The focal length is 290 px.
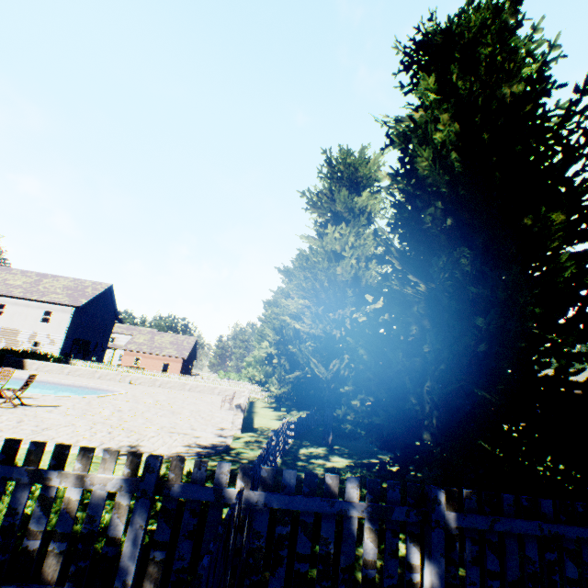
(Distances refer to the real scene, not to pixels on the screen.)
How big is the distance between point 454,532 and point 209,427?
10261 mm

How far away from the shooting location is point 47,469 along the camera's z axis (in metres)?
2.51

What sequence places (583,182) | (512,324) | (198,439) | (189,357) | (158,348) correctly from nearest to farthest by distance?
(512,324), (583,182), (198,439), (158,348), (189,357)

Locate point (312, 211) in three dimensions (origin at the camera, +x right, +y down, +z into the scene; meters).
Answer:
(0.87, -3.79, 13.55)

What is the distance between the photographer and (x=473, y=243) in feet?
18.7

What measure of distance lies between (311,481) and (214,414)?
1339cm

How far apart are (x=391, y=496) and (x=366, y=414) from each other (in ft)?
8.33

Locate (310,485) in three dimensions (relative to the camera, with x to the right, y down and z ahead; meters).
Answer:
(0.16, 1.80, 2.77)

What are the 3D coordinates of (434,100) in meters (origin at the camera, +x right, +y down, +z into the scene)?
(2.86, -3.94, 5.99)

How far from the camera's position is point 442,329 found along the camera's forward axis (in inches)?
235

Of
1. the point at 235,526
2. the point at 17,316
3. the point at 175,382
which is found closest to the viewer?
the point at 235,526

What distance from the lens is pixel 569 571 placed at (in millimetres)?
2863

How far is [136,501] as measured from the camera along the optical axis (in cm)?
249

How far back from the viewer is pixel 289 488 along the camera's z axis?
274cm

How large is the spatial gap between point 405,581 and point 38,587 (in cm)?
306

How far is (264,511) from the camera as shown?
8.75 feet

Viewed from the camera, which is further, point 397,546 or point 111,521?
point 397,546

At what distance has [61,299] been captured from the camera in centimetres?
3444

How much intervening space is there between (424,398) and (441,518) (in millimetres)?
1957

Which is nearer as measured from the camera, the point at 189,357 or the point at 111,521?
the point at 111,521

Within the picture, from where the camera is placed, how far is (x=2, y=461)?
251cm

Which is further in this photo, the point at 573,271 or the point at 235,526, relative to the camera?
the point at 573,271

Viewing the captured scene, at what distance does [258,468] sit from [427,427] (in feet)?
8.15
